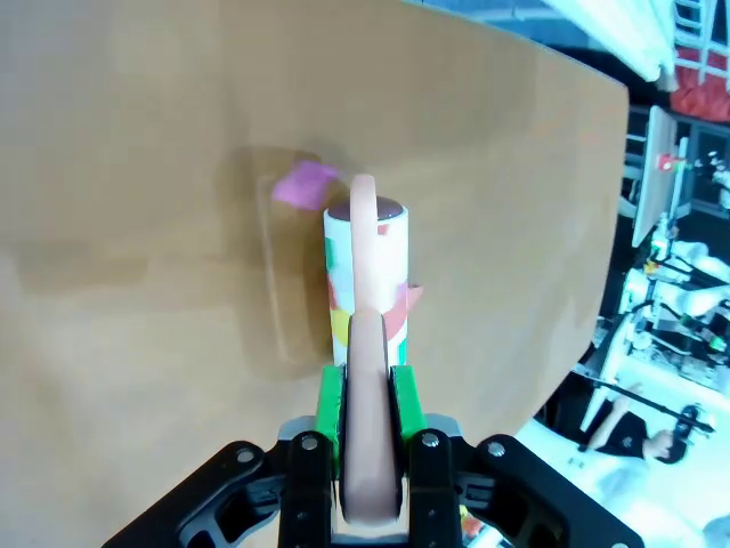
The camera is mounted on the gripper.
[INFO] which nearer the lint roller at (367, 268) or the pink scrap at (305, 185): the lint roller
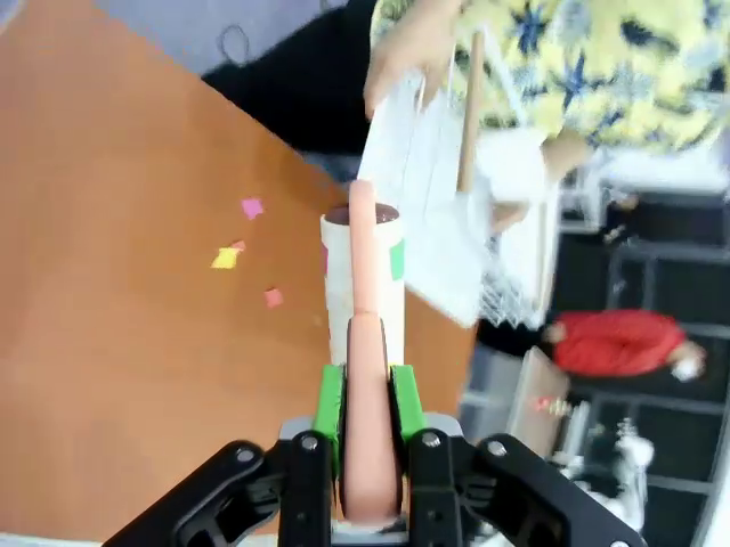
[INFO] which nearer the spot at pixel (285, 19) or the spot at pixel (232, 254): the spot at pixel (232, 254)
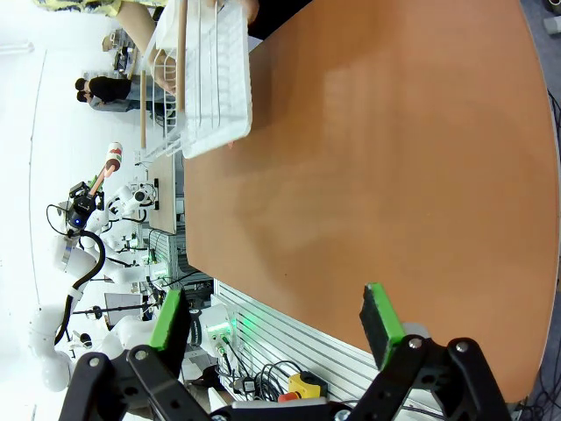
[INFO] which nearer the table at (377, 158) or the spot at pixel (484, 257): the spot at pixel (484, 257)
